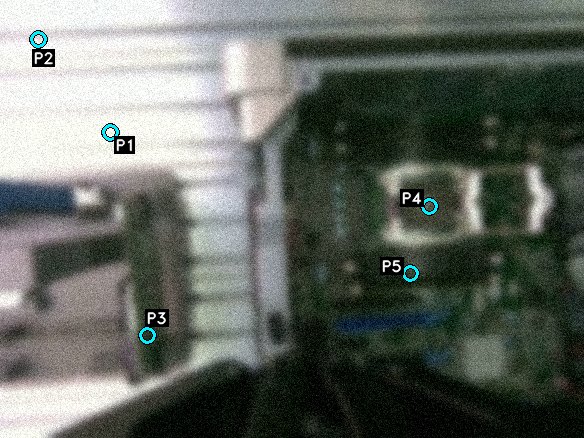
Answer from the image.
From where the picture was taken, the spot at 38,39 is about 14.4 in away.
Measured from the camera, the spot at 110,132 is 14.5 in away.
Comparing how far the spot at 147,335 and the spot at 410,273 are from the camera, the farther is the spot at 410,273.
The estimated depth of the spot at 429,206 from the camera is 14.2 in.
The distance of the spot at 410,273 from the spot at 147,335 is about 10.0 in.
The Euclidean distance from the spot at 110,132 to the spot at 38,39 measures 4.7 in.
